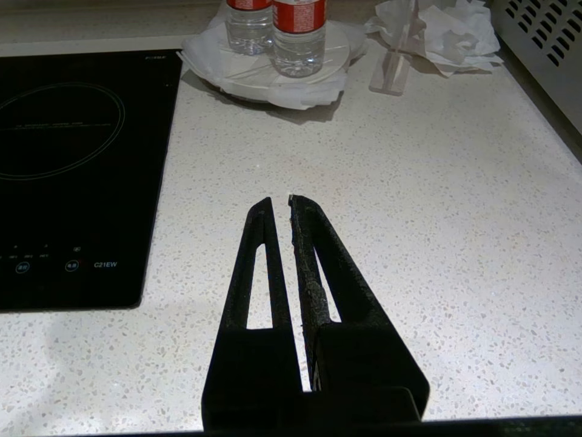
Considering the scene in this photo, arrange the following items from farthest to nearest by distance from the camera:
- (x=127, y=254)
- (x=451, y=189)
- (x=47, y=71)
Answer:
(x=47, y=71) → (x=451, y=189) → (x=127, y=254)

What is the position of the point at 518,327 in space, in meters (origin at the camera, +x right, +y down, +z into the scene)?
(0.188, 0.091, 0.340)

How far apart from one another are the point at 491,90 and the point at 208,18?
1.420 ft

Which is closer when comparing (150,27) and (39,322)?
(39,322)

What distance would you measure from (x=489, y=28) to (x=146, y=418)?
25.28 inches

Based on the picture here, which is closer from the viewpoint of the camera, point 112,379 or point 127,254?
point 112,379

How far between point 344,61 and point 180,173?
259 millimetres

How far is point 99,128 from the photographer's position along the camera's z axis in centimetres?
47.1

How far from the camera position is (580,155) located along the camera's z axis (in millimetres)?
478

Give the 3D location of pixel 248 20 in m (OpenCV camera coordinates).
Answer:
(-0.056, -0.256, 0.505)

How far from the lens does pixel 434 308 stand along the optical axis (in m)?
0.347

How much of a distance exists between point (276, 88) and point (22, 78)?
0.377m

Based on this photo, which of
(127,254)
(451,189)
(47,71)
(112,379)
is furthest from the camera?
(47,71)

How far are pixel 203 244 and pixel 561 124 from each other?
1.515 feet

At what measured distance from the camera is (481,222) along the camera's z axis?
40.9cm

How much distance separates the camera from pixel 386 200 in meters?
0.421

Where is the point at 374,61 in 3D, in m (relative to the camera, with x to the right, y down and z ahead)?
(0.120, -0.228, 0.582)

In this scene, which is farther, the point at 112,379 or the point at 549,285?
the point at 549,285

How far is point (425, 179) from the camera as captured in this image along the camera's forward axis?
442 millimetres

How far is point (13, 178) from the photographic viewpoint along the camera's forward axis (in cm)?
41.4

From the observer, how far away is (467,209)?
418mm

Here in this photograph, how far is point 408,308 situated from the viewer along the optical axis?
345 millimetres

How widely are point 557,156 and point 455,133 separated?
0.368ft
